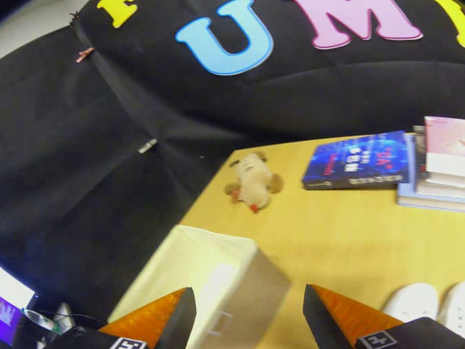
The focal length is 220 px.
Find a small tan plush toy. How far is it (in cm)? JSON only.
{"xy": [259, 183], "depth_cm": 61.6}
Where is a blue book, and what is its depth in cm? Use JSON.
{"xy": [360, 162], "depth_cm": 47.9}
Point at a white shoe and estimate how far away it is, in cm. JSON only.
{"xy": [411, 304], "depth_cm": 23.2}
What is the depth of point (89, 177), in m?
0.82
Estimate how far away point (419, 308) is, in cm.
21.9
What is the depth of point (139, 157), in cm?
99.4
